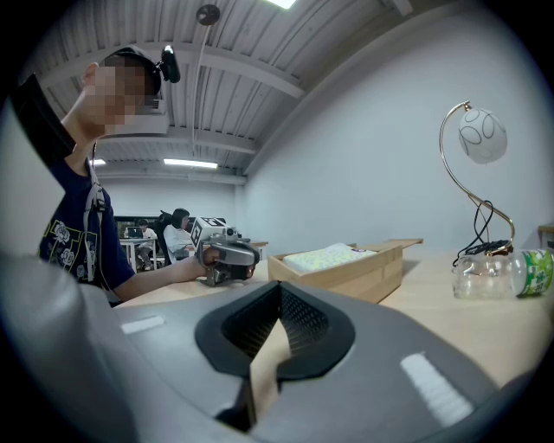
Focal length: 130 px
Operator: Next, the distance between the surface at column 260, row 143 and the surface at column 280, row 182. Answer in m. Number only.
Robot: 1.082
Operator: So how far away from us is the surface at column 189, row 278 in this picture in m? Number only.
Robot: 0.277
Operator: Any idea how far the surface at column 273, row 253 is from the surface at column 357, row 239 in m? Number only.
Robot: 1.465
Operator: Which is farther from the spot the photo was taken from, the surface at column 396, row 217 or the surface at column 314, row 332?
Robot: surface at column 396, row 217
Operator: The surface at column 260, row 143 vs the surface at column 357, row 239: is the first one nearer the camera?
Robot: no
